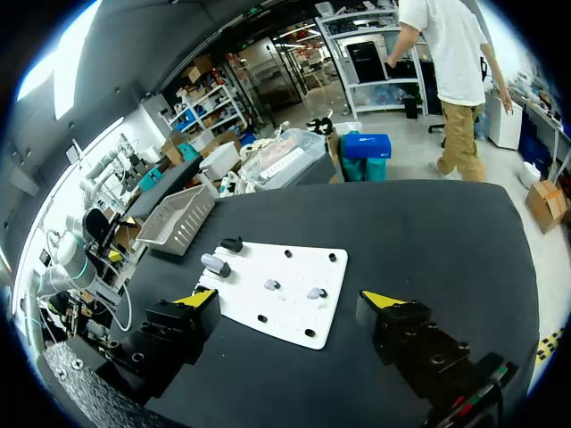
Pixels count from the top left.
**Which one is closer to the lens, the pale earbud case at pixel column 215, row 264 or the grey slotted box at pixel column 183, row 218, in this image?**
pale earbud case

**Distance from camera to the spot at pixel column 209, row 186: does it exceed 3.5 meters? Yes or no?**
No.

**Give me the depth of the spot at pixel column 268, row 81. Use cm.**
423.7

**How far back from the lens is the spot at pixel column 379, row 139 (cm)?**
108.8

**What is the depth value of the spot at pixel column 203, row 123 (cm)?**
337.3

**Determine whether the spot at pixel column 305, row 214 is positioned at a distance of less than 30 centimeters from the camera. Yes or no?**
No.

